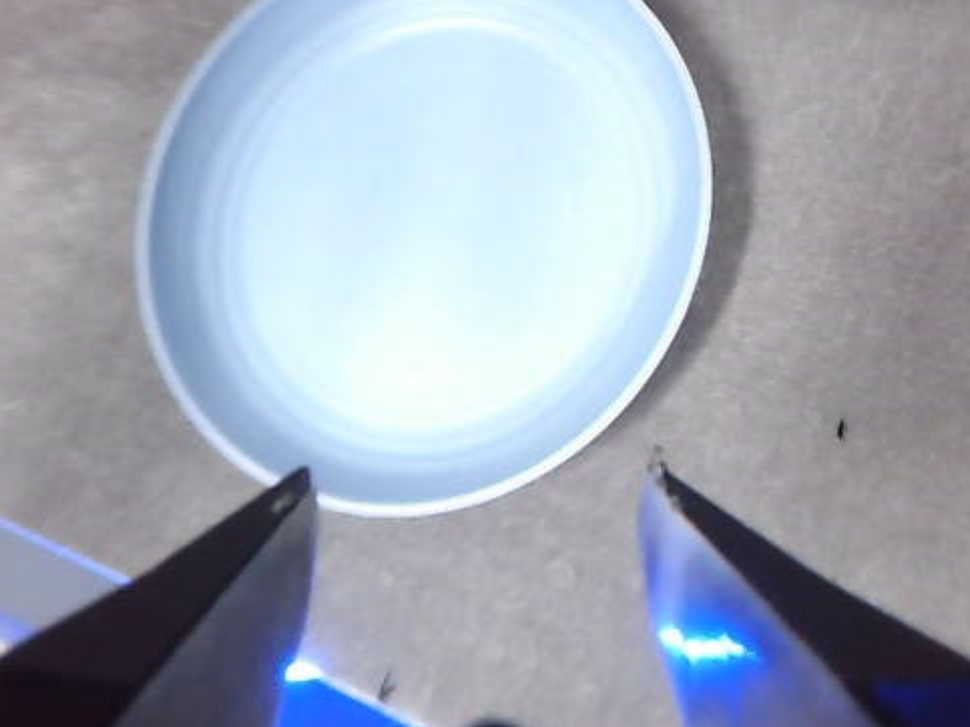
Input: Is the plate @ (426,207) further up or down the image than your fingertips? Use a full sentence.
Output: In the image, the plate @ (426,207) appears further up.
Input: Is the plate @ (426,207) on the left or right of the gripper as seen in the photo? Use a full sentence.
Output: To grasp the plate @ (426,207), the jaws have to slide left.
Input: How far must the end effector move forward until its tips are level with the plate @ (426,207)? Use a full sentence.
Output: The approach-axis offset between the TCP and the plate @ (426,207) is 20.8 centimeters.
